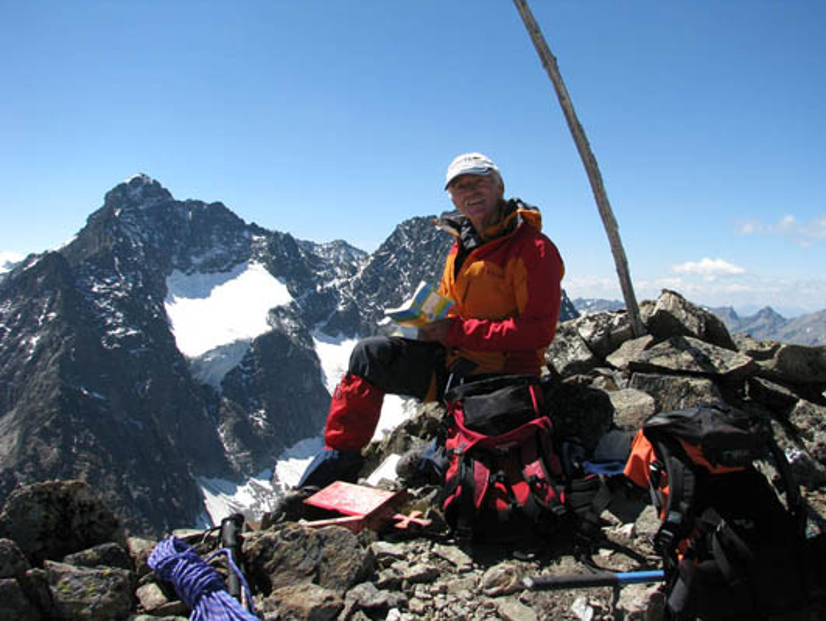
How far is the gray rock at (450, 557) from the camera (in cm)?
418.8
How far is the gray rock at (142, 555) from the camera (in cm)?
419.1
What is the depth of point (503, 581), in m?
3.729
